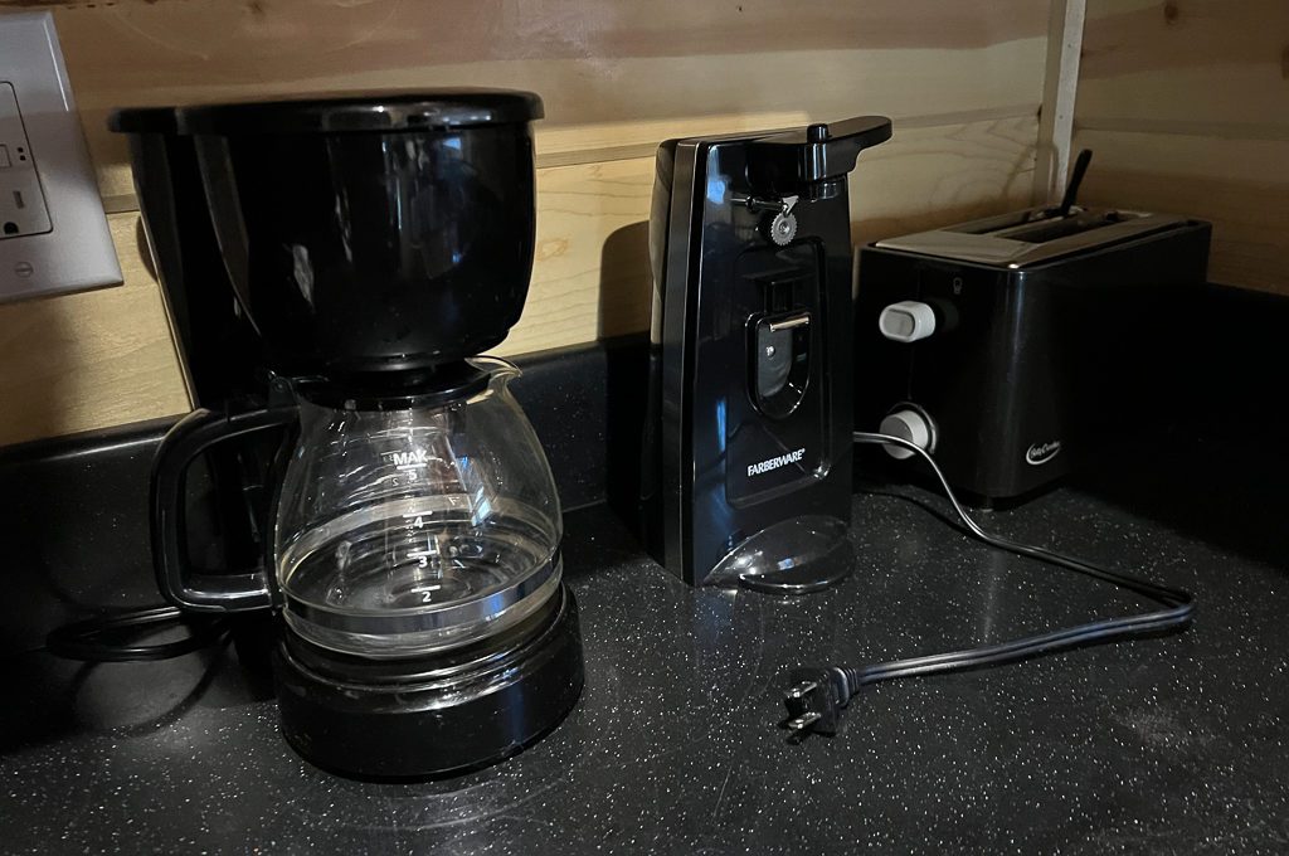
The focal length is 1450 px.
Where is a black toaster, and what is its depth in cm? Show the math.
Pixel: (1022, 337)
Edges: (855, 399), (1205, 271)
Size in the image = √((1205 − 855)² + (399 − 271)²) = 373 px
Actual size ≈ 19.4 cm
Depth = focal length × actual size ÷ size in the image = 1450 × 19.4 ÷ 373 = 75.4 cm
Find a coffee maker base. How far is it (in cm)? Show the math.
Pixel: (431, 699)
Edges: (283, 725), (580, 674)
Size in the image = √((580 − 283)² + (725 − 674)²) = 301 px
Actual size ≈ 11.6 cm
Depth = focal length × actual size ÷ size in the image = 1450 × 11.6 ÷ 301 = 55.9 cm
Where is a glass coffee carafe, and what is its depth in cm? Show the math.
Pixel: (394, 520)
Edges: (163, 546), (557, 504)
Size in the image = √((557 − 163)² + (546 − 504)²) = 396 px
Actual size ≈ 16.9 cm
Depth = focal length × actual size ÷ size in the image = 1450 × 16.9 ÷ 396 = 61.9 cm
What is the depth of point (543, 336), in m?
0.75
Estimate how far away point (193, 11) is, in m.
0.62
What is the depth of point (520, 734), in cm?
57.3
